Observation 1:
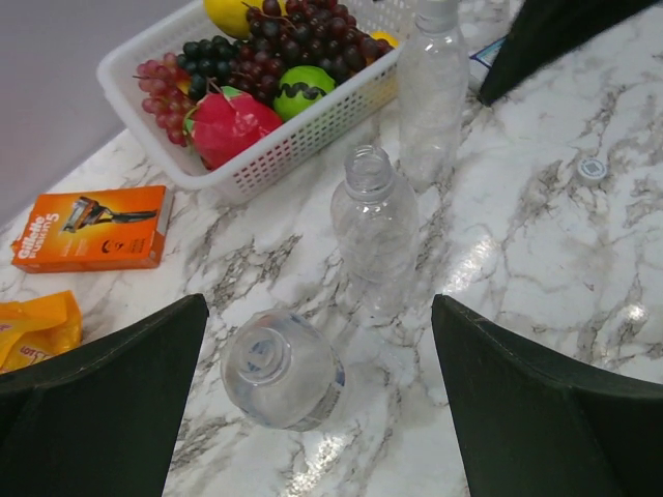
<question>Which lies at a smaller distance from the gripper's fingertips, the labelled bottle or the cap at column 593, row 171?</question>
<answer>the labelled bottle</answer>
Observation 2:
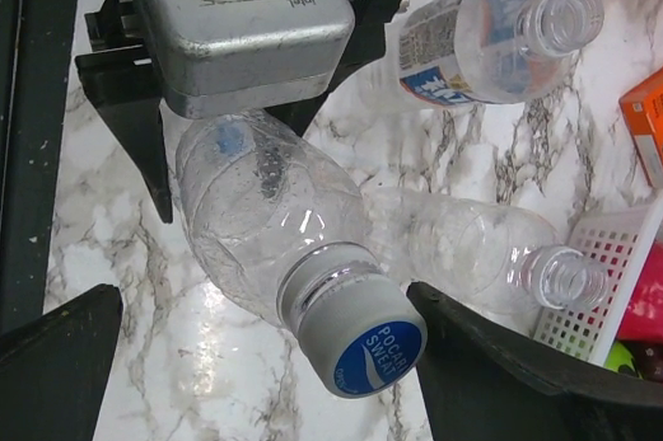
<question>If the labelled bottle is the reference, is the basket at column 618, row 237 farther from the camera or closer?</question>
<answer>farther</answer>
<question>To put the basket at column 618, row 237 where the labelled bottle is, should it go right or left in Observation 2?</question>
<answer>left</answer>
